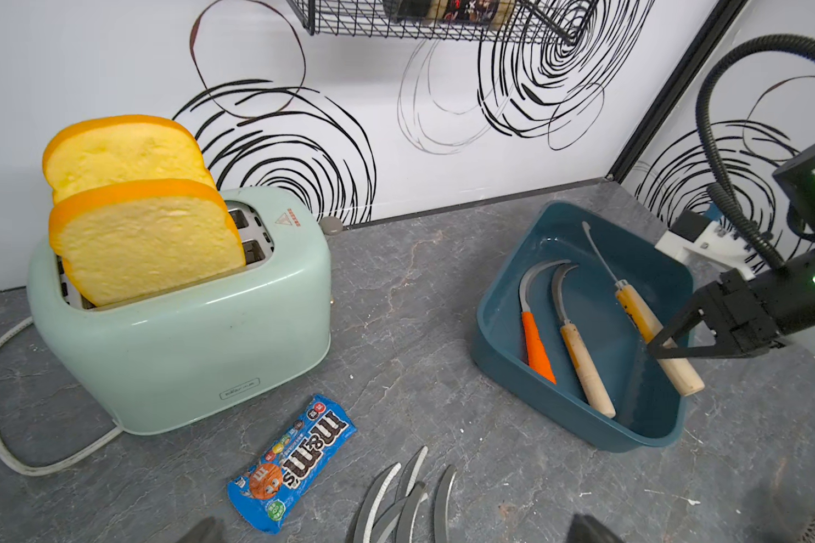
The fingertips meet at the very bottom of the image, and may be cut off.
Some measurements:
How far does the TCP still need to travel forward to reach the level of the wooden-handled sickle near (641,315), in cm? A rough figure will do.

The along-axis distance from the fingertips to the wooden-handled sickle near (641,315) works out to 31 cm.

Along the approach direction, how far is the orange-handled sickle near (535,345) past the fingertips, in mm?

In the gripper's forward direction, the gap from the tips to the orange-handled sickle near (535,345) measures 360 mm.

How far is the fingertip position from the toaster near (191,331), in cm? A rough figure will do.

From the fingertips, the distance to the toaster near (191,331) comes to 25 cm.

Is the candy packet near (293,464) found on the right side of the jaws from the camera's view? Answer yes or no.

no

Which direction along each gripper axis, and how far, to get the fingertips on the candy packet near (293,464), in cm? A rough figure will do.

In the gripper's own frame, the offset from the fingertips to the candy packet near (293,464) is 10 cm to the left, 19 cm down and 20 cm forward.

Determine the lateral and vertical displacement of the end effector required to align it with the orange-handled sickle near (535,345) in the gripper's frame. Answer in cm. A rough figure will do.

The in-plane displacement from the gripper axis to the orange-handled sickle near (535,345) amounts to 19 cm to the right and 16 cm down.

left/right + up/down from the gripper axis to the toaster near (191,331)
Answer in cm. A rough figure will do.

In the tool frame, pointing the fingers straight at the toaster near (191,331) calls for a shift of 16 cm to the left and 5 cm down.

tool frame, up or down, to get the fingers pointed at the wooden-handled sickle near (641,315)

In the end effector's frame, the vertical direction toward the wooden-handled sickle near (641,315) is down.

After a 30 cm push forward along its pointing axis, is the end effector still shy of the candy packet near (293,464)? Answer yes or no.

no

